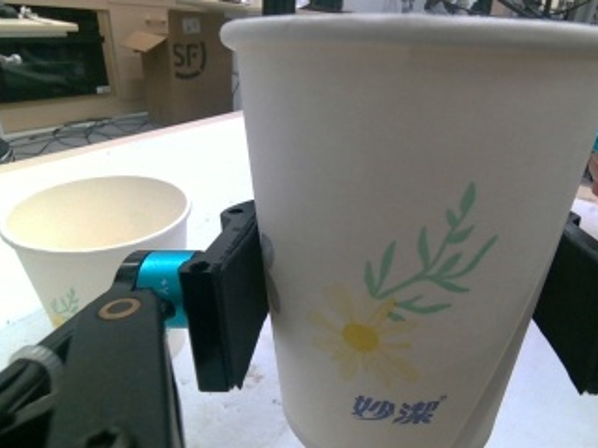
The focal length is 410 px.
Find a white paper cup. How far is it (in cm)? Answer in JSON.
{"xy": [96, 219], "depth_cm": 20.3}
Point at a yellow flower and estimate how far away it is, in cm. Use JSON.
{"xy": [357, 335], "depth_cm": 7.2}
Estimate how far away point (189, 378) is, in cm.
19.9
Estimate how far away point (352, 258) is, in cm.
6.5
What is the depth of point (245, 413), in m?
0.186
